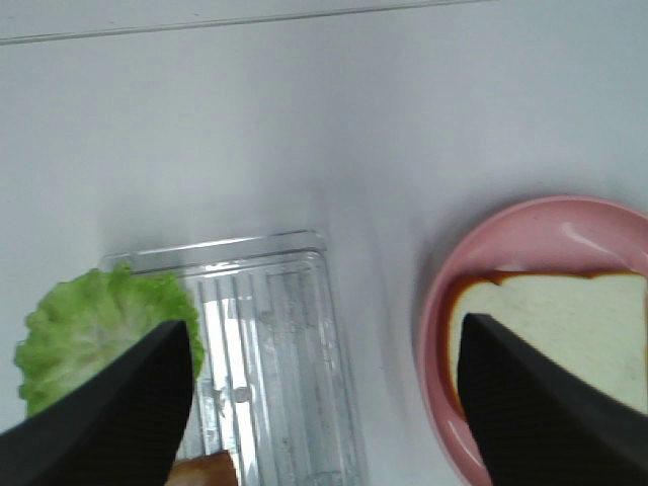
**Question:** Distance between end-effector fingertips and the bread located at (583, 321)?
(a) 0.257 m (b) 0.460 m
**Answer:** a

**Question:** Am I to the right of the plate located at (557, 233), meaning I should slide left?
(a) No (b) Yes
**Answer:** a

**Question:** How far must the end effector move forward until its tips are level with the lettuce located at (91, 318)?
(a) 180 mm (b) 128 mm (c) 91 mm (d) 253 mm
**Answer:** b

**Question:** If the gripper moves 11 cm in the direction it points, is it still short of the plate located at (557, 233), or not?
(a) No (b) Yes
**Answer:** b

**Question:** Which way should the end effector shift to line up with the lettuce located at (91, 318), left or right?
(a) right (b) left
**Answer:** b

